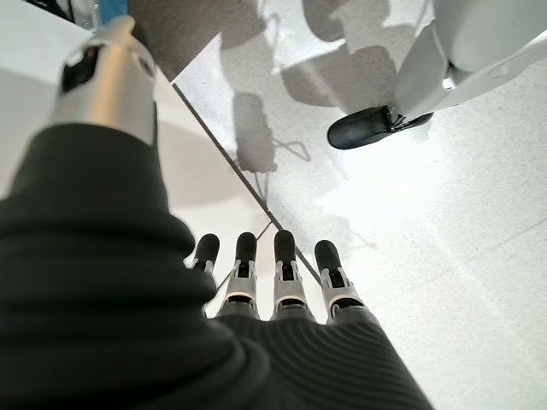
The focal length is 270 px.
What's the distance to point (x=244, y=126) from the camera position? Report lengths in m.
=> 0.601 m
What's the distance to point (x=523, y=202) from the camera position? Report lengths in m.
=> 0.501 m
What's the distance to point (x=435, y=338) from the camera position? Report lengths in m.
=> 0.558 m
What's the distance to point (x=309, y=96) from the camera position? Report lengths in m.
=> 0.564 m
